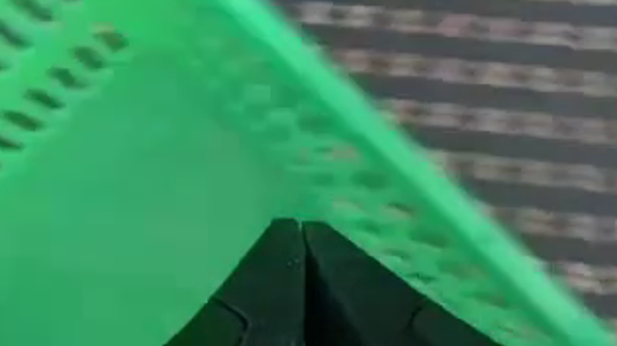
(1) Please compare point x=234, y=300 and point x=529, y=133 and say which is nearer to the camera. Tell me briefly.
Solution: Of point x=234, y=300 and point x=529, y=133, nearest the camera position is point x=234, y=300.
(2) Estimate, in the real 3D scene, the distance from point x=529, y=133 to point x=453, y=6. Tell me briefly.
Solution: Point x=453, y=6 lies at a distance from point x=529, y=133 of about 6.8 centimetres.
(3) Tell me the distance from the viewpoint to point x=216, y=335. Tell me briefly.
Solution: Relative to the camera, point x=216, y=335 sits at a depth of 6.7 centimetres.
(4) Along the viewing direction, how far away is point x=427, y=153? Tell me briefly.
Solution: The distance from the camera to point x=427, y=153 is 29.2 centimetres.
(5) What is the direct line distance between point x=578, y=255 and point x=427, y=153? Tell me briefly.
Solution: The Euclidean distance from point x=578, y=255 to point x=427, y=153 measures 7.7 centimetres.
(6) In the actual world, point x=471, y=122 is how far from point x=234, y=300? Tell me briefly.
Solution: Going straight from point x=471, y=122 to point x=234, y=300 covers 23.6 centimetres.
